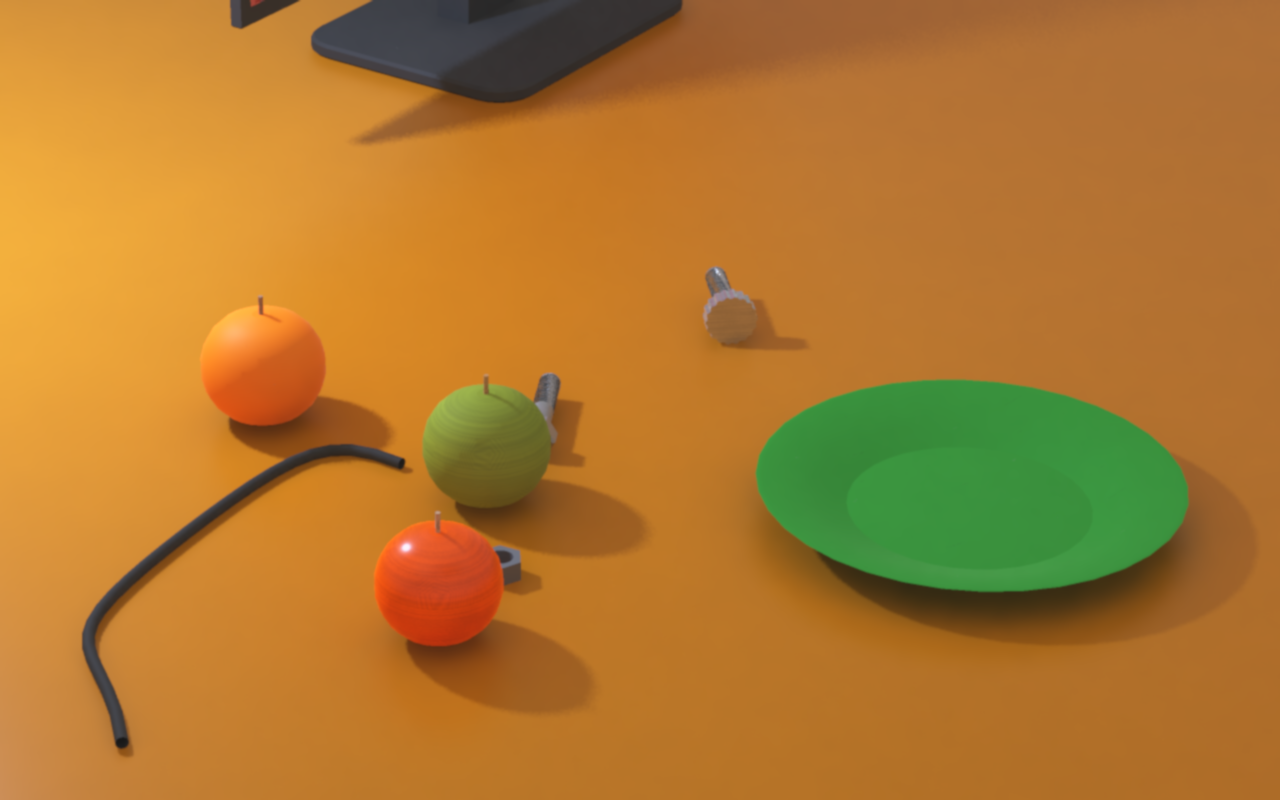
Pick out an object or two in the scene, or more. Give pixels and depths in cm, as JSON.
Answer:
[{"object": "plate", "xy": [972, 485], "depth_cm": 174.0}]

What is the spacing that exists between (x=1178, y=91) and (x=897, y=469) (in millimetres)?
551

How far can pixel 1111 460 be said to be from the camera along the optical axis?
174.9 cm

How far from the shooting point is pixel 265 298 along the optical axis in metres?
1.925

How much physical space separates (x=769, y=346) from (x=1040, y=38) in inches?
19.36

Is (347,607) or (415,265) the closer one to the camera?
(347,607)

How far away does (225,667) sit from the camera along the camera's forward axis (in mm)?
1588

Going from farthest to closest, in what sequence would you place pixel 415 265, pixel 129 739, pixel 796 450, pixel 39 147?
pixel 39 147 → pixel 415 265 → pixel 796 450 → pixel 129 739

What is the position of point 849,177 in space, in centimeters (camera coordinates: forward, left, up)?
(208.1, -12.6, 13.4)

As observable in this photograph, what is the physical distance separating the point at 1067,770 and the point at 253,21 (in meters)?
0.777

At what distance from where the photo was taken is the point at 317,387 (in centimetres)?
178.1

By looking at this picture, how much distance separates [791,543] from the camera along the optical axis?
66.72 inches

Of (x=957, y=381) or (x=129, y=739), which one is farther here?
(x=957, y=381)

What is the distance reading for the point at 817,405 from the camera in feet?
5.843

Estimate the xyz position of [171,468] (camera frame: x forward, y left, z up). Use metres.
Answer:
(1.753, 0.238, -0.035)

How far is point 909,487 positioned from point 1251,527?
0.171 meters

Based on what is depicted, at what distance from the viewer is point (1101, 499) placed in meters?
1.725

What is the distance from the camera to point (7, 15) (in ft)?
7.523
